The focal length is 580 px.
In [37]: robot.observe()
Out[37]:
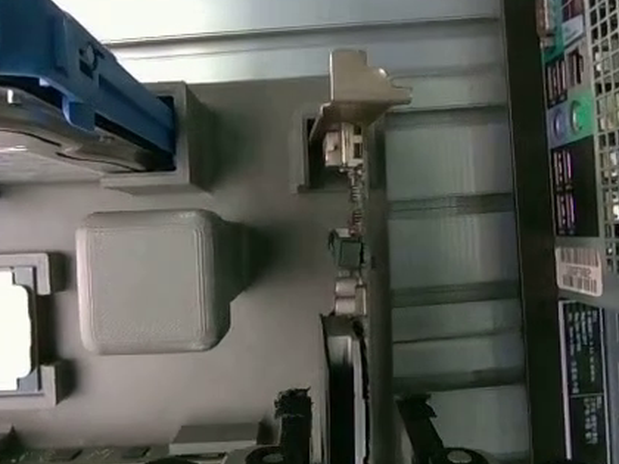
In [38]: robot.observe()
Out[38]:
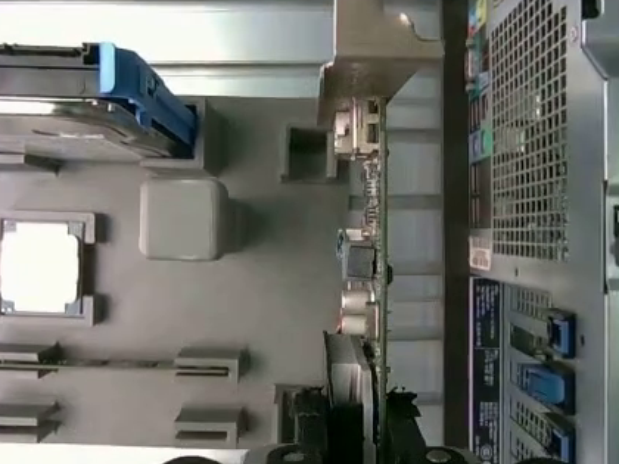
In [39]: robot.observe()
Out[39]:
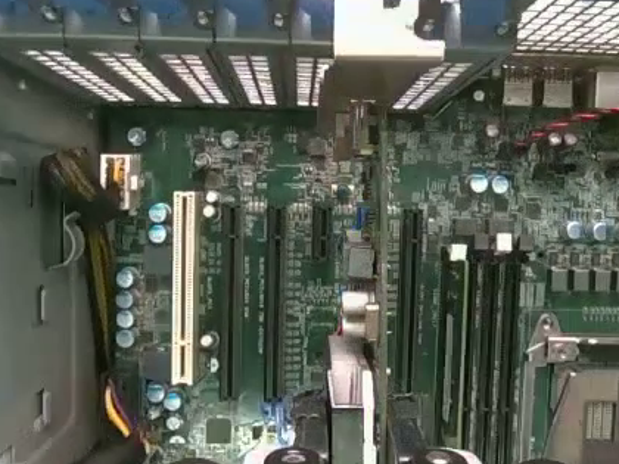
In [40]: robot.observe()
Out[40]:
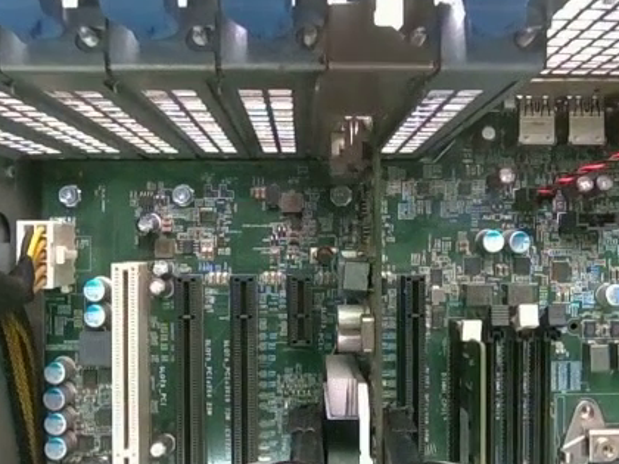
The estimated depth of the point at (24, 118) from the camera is 5.8 in.
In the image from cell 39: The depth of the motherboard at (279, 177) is 10.5 in.
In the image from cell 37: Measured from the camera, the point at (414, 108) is 10.2 in away.
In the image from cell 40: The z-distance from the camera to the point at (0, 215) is 7.9 in.
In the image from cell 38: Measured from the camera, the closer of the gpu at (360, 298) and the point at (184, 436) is the gpu at (360, 298).
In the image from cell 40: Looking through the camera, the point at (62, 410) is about 8.3 in away.
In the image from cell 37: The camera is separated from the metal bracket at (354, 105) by 5.5 in.
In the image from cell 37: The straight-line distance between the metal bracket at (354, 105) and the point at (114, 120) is 2.5 in.
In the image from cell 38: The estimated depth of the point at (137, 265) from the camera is 13.4 in.
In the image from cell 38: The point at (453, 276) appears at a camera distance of 13.0 in.
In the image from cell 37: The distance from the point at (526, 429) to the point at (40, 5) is 9.8 in.
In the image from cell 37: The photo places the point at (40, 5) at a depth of 4.1 in.
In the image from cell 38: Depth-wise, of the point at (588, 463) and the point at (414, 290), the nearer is the point at (588, 463).
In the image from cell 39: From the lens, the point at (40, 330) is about 8.3 in away.
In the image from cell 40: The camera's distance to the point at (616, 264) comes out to 8.5 in.
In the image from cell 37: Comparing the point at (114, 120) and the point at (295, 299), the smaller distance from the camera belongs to the point at (114, 120).
